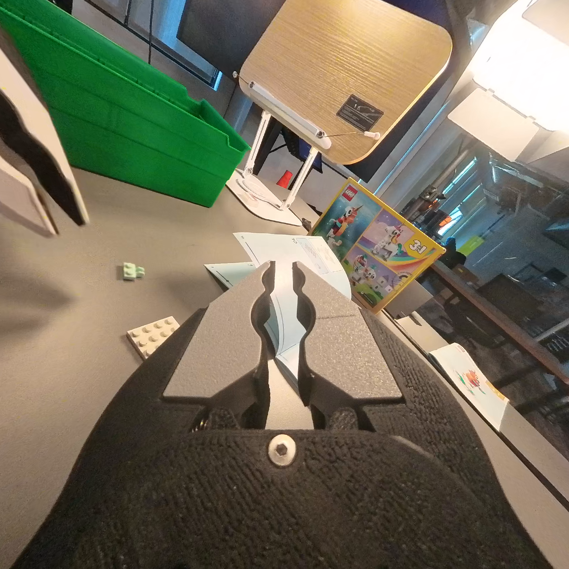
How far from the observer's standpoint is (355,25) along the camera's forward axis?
0.408m

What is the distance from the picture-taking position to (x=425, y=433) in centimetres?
5.6

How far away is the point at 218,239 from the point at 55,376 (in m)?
0.214

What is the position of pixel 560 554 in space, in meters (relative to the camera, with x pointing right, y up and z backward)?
(0.259, -0.253, -0.224)

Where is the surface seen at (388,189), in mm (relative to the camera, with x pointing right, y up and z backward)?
(2154, 1970, -4937)

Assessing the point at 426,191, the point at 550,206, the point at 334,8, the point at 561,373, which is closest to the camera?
the point at 334,8

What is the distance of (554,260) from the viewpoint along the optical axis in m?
4.417

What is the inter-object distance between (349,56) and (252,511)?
1.896ft

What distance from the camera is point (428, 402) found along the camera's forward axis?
0.205ft

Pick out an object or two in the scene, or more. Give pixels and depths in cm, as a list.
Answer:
- plate (154, 334): 16.3 cm
- open instruction booklet (286, 308): 20.8 cm
- green bin (138, 129): 24.5 cm
- wooden book stand (345, 77): 41.0 cm

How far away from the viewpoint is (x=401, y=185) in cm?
477.3

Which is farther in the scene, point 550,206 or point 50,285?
point 550,206

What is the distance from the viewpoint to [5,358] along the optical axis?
0.115m

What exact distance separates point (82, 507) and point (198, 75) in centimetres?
299.6

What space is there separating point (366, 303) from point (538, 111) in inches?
21.21

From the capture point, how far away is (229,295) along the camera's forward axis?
104 millimetres

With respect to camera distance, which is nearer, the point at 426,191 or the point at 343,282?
the point at 343,282

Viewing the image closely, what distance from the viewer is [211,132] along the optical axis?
273mm
